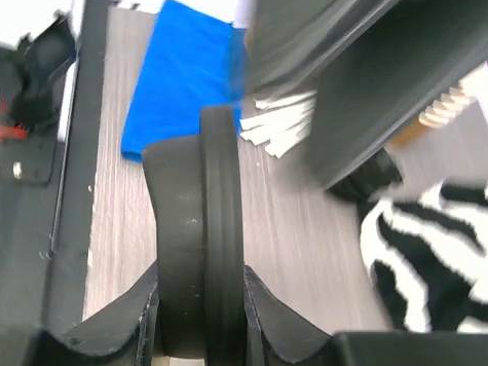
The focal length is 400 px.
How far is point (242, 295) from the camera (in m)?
0.098
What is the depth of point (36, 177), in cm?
46.3
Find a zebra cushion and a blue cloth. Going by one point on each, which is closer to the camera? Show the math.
Zebra cushion: at (452, 256), depth ≈ 47.2 cm
Blue cloth: at (192, 71), depth ≈ 58.4 cm
Depths: 47.2 < 58.4
Closer: zebra cushion
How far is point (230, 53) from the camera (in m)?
0.623
